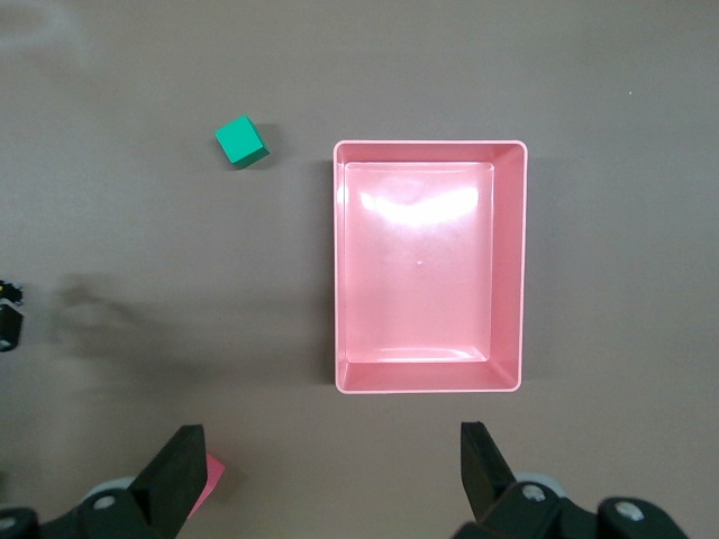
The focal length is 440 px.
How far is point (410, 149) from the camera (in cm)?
57.3
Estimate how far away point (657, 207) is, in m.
0.638
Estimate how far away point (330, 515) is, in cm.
68.4
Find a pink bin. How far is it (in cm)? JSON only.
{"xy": [430, 212], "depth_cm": 63.9}
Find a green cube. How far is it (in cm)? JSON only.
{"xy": [240, 140], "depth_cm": 58.2}
